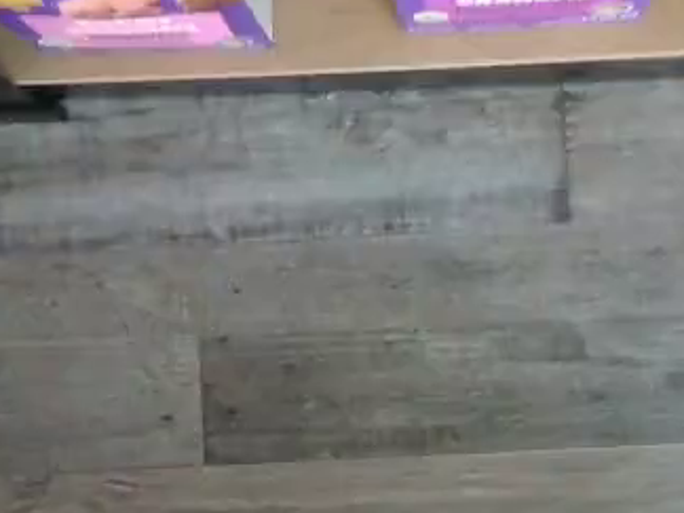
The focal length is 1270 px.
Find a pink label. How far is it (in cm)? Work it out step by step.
Location: (165, 30)
Edges: (37, 32), (231, 30)
Size in pixels = sqrt((231 - 37)^2 + (32 - 30)^2) = 194 px
Physical size: about 10.5 cm
Depth = focal length * physical size / size in pixels = 1270 * 10.5 / 194 = 68.7 cm
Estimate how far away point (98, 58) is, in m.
0.75
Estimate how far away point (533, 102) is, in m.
0.81
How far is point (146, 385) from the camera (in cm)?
81.8
